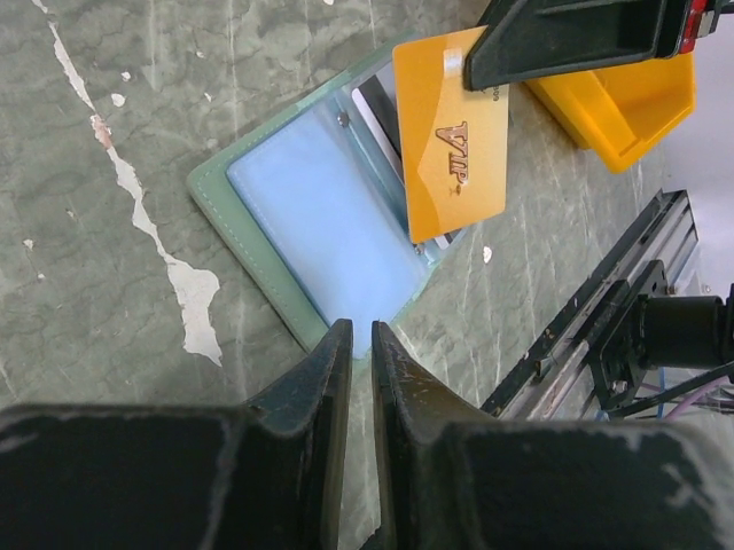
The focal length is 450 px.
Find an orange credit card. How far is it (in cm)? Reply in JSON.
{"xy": [452, 126], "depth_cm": 18.8}
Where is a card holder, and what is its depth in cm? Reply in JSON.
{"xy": [304, 197], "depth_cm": 17.2}
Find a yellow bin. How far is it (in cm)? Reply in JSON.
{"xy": [615, 109], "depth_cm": 31.2}
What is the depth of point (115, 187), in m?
0.139
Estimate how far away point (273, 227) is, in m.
0.162
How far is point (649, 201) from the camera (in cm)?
49.1
